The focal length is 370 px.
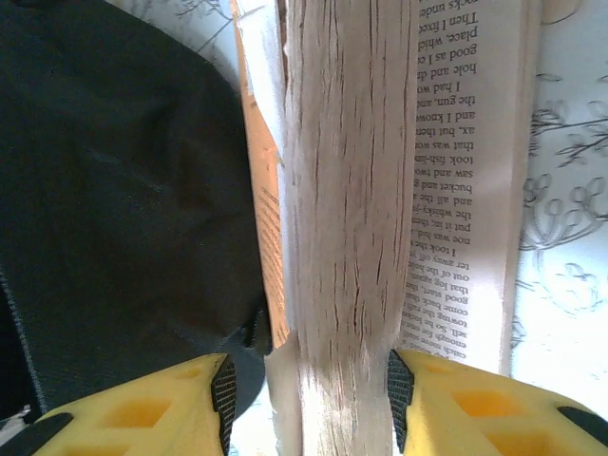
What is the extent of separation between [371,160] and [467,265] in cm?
6.4

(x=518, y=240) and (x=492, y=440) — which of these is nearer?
(x=492, y=440)

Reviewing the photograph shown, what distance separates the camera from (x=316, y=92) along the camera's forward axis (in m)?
0.08

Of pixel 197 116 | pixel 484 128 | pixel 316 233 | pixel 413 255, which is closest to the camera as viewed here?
pixel 316 233

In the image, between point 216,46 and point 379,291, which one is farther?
point 216,46

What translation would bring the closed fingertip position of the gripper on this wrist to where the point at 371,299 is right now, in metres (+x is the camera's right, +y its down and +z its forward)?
(0.016, -0.016, 0.006)

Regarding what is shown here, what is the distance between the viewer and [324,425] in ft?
0.35

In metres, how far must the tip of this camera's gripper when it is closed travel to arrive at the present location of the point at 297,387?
0.01

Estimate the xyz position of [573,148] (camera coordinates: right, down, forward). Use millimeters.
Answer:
(72, -21, 99)

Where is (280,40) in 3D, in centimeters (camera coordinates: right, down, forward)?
(-0.6, -4.0, 7.9)

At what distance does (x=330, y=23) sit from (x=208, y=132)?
0.373ft

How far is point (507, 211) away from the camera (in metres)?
0.12

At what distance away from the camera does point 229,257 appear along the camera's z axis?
188mm

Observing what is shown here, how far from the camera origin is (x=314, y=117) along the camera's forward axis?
0.269ft

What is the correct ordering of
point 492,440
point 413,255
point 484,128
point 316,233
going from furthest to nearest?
point 413,255 > point 484,128 > point 316,233 > point 492,440

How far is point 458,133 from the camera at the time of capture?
119 millimetres

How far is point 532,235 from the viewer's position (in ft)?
0.37

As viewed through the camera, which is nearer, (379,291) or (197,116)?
(379,291)

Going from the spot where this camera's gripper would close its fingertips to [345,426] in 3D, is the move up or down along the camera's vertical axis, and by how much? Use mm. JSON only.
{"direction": "down", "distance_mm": 22}

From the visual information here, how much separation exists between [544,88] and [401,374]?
8.5cm

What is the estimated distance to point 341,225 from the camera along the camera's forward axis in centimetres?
9.1

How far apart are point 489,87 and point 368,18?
0.05 meters

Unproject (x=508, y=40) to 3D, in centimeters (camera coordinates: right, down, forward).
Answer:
(5.7, -5.3, 10.3)

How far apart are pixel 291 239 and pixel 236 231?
0.335ft

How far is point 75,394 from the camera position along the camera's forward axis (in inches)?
5.77

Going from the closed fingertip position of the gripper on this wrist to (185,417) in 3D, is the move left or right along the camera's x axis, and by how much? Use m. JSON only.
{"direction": "left", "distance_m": 0.022}

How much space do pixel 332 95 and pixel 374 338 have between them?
6.5cm
